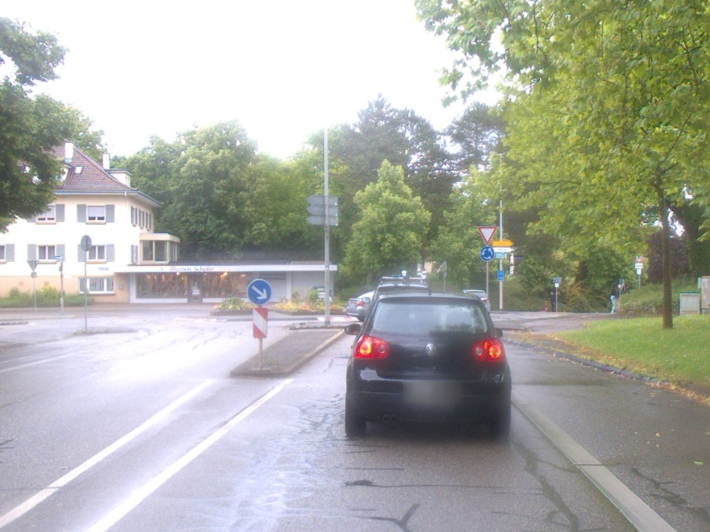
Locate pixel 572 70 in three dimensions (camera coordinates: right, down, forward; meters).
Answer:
(3.48, -2.99, 15.01)

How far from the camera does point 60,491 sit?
7.13m

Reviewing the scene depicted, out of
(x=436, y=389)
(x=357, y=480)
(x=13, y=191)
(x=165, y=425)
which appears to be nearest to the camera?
(x=357, y=480)

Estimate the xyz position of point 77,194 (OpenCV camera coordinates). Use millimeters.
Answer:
(-23065, -5661, 80219)

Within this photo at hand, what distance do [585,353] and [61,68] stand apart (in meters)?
14.7

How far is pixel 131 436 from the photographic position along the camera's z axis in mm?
9701

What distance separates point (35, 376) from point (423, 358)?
10.9 m

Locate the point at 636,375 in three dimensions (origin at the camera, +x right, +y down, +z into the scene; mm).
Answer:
(5144, 1911, 17033)

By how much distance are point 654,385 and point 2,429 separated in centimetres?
1012

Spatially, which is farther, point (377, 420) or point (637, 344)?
point (637, 344)

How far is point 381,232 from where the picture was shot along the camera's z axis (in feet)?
238

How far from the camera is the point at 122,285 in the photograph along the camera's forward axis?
266ft

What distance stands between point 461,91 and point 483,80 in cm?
71

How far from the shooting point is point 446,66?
13107 mm

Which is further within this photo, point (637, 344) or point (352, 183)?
point (352, 183)

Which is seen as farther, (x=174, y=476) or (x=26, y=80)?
(x=26, y=80)

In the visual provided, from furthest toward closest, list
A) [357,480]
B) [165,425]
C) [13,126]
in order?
[13,126]
[165,425]
[357,480]

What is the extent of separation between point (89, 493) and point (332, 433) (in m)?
3.21

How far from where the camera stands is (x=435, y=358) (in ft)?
29.9

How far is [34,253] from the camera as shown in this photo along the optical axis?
265 ft

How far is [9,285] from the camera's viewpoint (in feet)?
264

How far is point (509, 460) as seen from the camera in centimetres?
858

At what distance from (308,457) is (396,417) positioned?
1.03m
